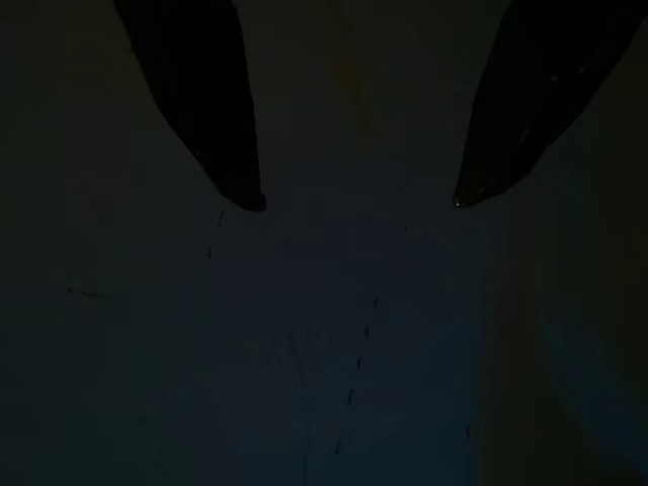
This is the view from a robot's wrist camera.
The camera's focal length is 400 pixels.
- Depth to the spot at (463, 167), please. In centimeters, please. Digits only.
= 10.6
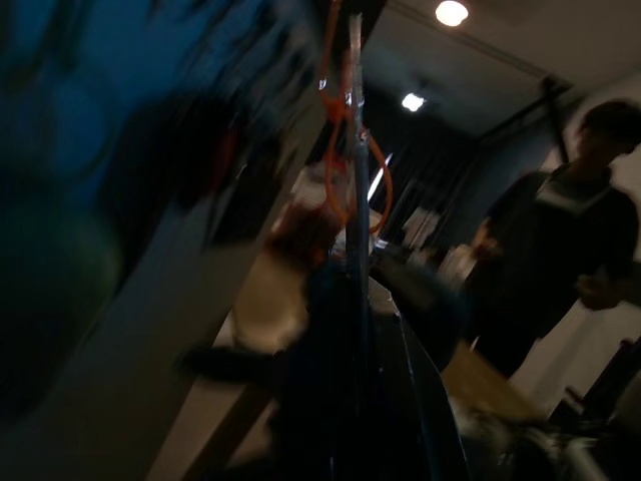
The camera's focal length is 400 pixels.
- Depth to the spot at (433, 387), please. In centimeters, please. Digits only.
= 7.1
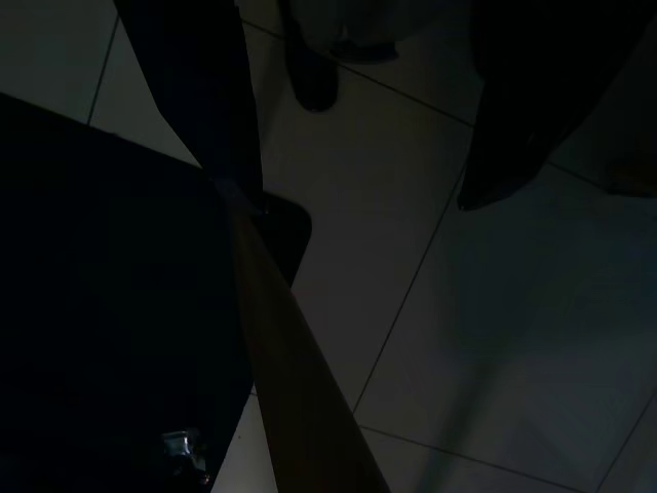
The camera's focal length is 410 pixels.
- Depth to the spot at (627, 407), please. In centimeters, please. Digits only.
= 89.5
